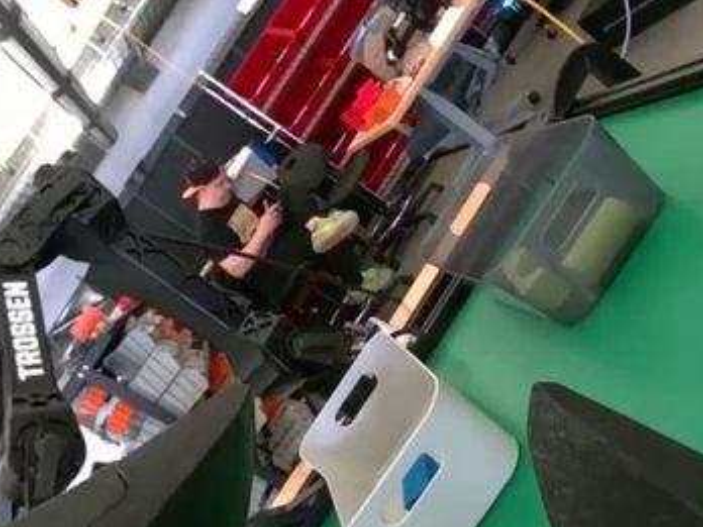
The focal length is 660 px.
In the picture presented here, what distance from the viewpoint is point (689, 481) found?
0.229 feet

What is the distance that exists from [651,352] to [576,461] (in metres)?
0.34

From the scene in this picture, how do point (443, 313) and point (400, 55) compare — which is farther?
point (400, 55)

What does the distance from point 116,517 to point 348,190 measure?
333.0cm

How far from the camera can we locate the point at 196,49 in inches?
154.65

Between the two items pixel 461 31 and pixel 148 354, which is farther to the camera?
pixel 148 354

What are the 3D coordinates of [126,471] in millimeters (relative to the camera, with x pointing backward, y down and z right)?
(-70, 23, -25)

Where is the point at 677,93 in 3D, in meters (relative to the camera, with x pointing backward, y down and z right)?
(-0.539, -0.136, 0.262)

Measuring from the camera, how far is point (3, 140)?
3715mm

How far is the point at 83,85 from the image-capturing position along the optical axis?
3.86 meters

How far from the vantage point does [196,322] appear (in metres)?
0.64

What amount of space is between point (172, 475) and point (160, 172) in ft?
12.74

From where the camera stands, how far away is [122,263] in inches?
24.66

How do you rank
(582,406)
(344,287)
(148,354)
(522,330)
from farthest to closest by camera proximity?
(344,287), (148,354), (522,330), (582,406)

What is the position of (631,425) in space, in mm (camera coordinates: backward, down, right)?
(-87, 22, 37)

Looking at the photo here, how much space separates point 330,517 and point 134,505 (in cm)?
61.7

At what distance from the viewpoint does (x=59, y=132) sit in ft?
12.67

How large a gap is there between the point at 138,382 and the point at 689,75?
2.37 metres

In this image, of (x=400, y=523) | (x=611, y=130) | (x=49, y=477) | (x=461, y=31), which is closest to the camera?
(x=400, y=523)

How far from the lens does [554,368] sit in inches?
18.25

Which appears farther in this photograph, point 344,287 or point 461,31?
point 344,287

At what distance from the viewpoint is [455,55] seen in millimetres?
3196

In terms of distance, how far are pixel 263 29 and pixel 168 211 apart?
1168 millimetres
